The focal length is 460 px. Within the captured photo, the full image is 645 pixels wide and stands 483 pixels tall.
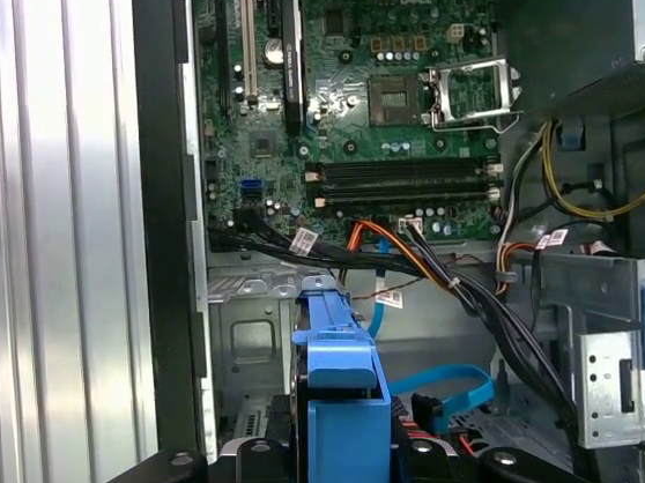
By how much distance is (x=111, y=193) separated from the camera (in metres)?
0.38

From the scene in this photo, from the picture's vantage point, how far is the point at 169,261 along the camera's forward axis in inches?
8.35

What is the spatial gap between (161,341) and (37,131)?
0.27 meters

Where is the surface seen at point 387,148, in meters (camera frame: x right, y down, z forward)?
(0.054, -0.077, 0.380)

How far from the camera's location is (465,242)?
15.55 inches

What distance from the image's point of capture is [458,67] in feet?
1.22

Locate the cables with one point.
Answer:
(445,270)

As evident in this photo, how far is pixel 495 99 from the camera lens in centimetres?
37.9

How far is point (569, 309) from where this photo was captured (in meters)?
0.31

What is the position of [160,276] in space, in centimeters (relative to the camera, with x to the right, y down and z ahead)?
(-7.6, 1.7, 21.2)

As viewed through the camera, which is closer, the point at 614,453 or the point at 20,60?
the point at 614,453

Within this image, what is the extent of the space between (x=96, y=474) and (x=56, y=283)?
0.548 ft

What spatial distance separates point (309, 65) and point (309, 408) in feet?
1.04

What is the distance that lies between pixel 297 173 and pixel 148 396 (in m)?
0.23

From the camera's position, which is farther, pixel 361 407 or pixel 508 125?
pixel 508 125

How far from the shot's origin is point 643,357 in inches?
9.73

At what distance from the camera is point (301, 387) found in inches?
4.89

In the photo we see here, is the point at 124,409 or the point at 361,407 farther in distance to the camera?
the point at 124,409
